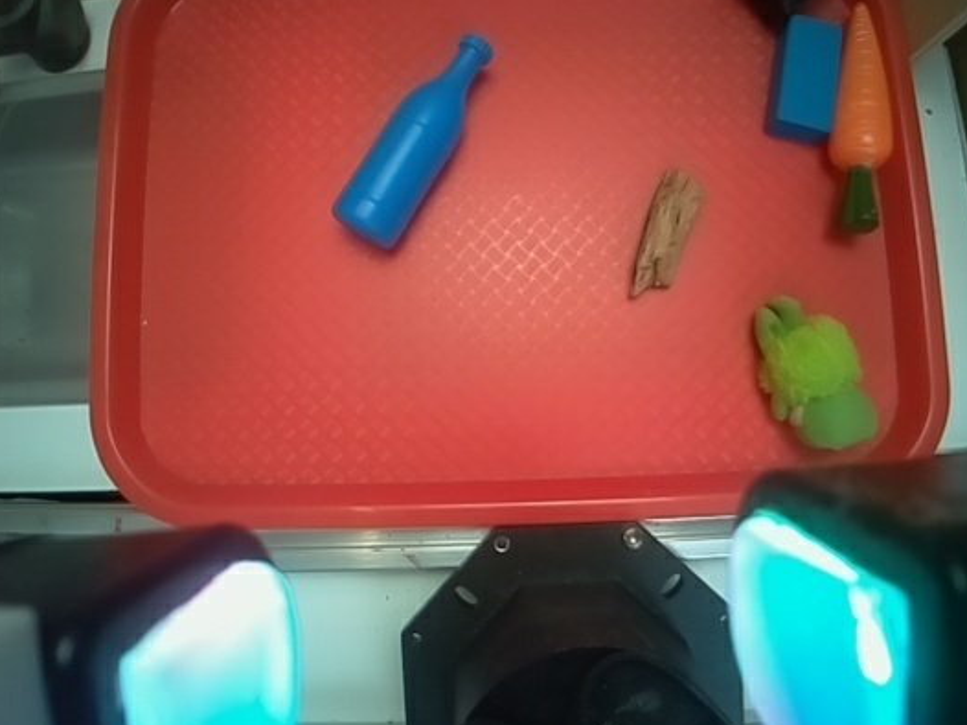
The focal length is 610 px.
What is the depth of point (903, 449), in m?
0.29
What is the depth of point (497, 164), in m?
0.31
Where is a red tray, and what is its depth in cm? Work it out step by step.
Pixel: (510, 448)
Edge pixels: (98, 229), (929, 215)
Size in the image = √((929 - 98)² + (229 - 215)²) = 831 px
Actual size ≈ 41.5 cm
Distance from the camera = focal length × actual size / size in the image = 610 × 41.5 / 831 = 30.5 cm
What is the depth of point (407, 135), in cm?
28.5
